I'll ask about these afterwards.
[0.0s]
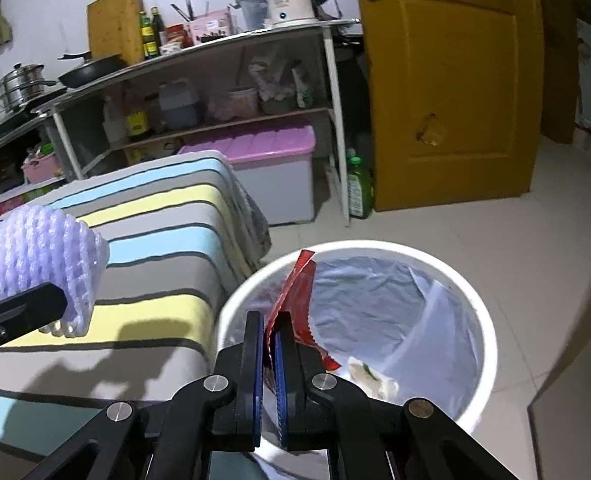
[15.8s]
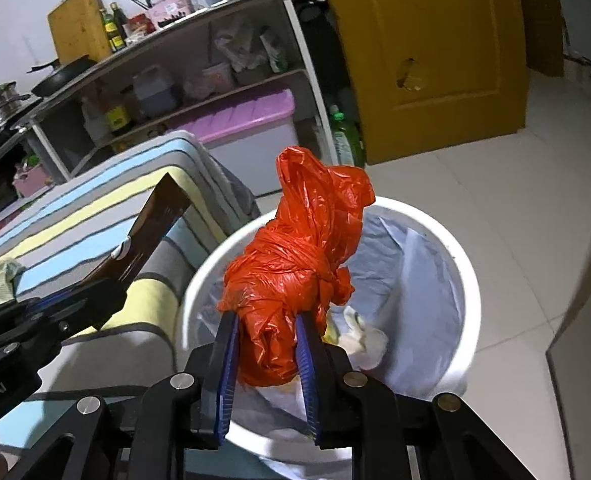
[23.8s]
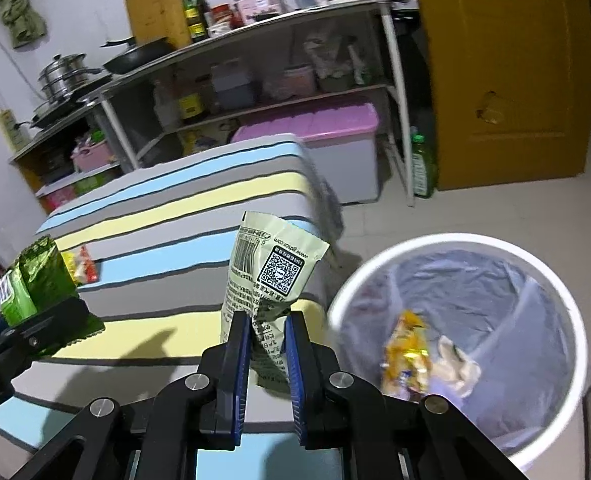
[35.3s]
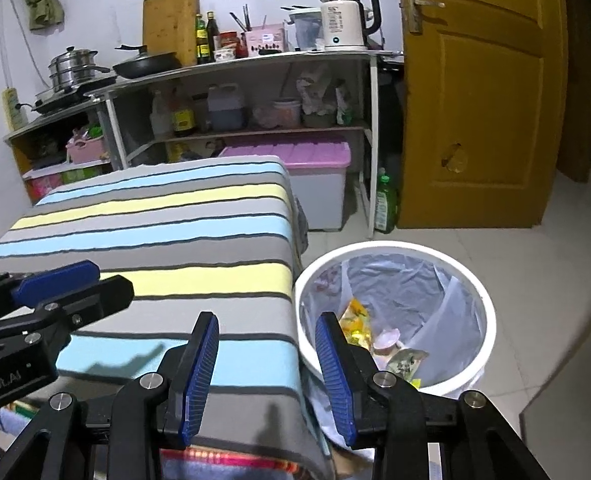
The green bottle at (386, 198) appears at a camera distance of 117.3 cm.
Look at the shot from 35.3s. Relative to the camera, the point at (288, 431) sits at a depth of 18.3 cm.
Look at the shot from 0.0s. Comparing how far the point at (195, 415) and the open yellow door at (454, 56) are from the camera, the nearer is the point at (195, 415).
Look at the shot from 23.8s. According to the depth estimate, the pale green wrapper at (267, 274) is 12.0 cm from the camera.
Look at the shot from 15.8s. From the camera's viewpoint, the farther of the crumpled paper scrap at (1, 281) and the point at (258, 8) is the point at (258, 8).
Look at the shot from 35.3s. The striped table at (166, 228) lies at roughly 40.5 cm from the camera.
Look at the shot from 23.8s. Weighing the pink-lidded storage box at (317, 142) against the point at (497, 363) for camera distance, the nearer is the point at (497, 363).
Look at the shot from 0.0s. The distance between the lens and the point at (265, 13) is 88.1 cm.
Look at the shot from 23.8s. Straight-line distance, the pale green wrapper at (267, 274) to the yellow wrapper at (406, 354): 27.5 cm.
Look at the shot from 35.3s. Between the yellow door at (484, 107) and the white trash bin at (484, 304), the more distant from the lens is the yellow door.
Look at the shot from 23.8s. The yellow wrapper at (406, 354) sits 32.5 cm from the camera.
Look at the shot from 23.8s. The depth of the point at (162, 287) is 27.9 cm.
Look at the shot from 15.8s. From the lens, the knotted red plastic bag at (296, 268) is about 12.2 cm away.
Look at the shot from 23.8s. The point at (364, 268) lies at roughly 29.7 cm from the camera.
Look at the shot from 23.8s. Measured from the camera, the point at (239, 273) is 12.9 cm away.
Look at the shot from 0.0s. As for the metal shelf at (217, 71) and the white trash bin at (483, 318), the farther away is the metal shelf.
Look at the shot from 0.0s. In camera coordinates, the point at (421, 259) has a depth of 29.7 cm.
